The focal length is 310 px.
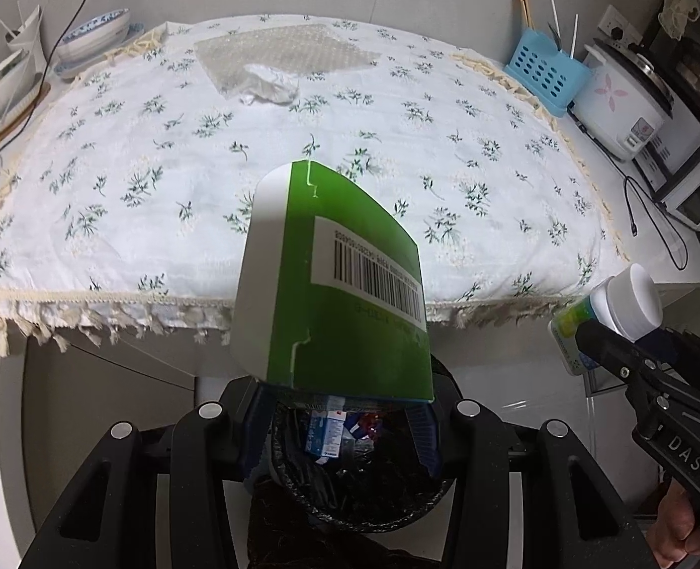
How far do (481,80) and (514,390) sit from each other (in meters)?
1.13

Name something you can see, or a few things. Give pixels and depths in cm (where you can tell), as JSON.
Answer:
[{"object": "green box", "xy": [341, 291], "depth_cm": 7.2}, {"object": "bench", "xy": [250, 190]}, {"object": "white bottle", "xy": [627, 303]}, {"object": "crumpled tissue", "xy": [268, 87], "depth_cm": 25.9}, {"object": "black bin", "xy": [366, 482], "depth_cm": 45.1}]

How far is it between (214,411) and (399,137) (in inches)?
11.96

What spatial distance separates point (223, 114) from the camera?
268 mm

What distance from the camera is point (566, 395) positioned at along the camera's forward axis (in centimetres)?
113.5

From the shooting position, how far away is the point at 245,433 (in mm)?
72

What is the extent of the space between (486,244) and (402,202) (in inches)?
3.30

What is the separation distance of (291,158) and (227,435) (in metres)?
0.24

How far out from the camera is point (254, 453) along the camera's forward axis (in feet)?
0.24

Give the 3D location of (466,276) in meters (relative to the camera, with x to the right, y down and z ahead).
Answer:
(0.093, -0.006, 0.236)

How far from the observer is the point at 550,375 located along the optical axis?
1.15 metres

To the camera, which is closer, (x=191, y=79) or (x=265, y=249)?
(x=265, y=249)

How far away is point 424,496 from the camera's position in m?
0.36

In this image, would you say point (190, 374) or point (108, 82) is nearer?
point (108, 82)

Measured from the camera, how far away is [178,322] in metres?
0.23

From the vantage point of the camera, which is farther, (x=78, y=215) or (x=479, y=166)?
(x=479, y=166)

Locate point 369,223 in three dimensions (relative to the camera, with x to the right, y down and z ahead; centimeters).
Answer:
(0.6, -1.8, 8.8)

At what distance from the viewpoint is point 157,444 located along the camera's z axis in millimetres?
65
